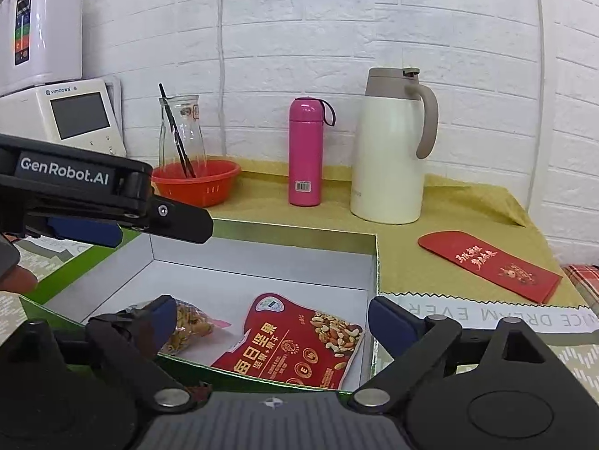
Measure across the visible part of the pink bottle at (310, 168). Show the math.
Physical span ≈ 19.8 cm
Opposite edges: (309, 206), (313, 98)
Apparent span = sqrt((313 - 309)^2 + (206 - 98)^2) = 108 px
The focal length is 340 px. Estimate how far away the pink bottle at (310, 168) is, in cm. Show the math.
Depth = focal length * physical span / apparent span = 340 * 19.8 / 108 = 62.3 cm
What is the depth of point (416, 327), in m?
0.097
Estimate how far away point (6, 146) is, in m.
0.086
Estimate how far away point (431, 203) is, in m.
0.603
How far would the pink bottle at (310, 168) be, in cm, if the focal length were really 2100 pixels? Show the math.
Depth = focal length * physical span / apparent span = 2100 * 19.8 / 108 = 385.0 cm
